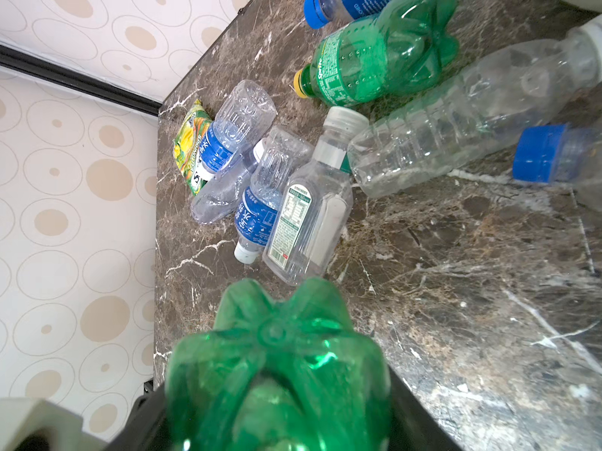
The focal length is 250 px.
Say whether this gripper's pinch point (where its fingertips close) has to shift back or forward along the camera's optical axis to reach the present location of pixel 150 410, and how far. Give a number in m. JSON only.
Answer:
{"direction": "back", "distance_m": 0.030}

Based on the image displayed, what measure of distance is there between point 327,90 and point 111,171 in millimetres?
665

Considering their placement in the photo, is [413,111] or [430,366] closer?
[413,111]

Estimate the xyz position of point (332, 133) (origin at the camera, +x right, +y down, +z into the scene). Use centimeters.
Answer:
(2.8, -8.0, 23.6)

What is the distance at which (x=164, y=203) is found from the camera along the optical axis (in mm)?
620

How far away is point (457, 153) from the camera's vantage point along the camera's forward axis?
18.0 centimetres

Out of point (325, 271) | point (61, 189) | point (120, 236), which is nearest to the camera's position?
point (325, 271)

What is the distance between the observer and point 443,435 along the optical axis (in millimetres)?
63

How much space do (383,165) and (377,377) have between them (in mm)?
158

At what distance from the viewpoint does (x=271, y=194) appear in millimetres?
272

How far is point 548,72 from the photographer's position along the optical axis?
0.500 ft

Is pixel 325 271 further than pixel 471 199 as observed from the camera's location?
Yes

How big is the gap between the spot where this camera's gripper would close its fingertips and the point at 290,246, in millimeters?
152

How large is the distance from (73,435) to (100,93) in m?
0.779

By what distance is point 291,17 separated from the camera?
13.43 inches

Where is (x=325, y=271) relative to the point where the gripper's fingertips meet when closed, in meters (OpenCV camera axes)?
(0.034, -0.001, 0.192)

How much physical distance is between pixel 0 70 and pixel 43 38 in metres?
0.127

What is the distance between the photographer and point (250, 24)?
0.405 metres

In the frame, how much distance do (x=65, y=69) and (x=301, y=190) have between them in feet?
2.364

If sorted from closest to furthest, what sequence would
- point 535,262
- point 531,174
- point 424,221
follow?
point 531,174
point 535,262
point 424,221

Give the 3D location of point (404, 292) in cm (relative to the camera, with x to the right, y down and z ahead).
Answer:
(9.0, 5.5, 23.1)

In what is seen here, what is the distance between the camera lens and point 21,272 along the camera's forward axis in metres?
0.498

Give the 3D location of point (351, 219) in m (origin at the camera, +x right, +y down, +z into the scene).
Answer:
(0.052, -0.006, 0.269)

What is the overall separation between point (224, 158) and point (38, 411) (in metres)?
0.316

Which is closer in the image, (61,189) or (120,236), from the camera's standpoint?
(61,189)

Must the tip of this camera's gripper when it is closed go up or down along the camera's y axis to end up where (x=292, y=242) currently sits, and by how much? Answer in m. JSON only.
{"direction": "up", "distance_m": 0.034}

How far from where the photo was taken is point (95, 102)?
0.621m
